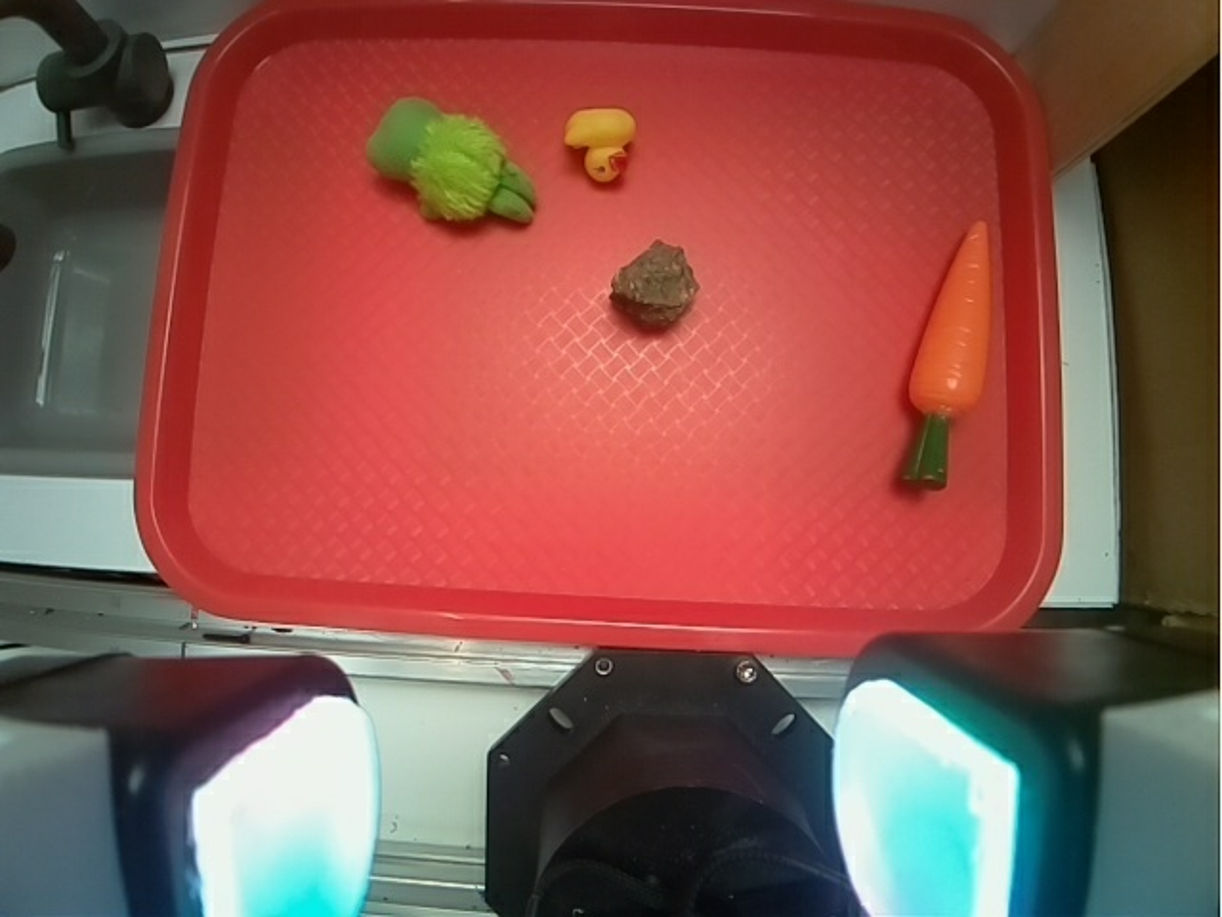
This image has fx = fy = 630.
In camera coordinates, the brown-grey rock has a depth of twenty-seven centimetres.
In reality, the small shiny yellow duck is three centimetres wide.
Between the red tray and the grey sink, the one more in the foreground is the red tray.
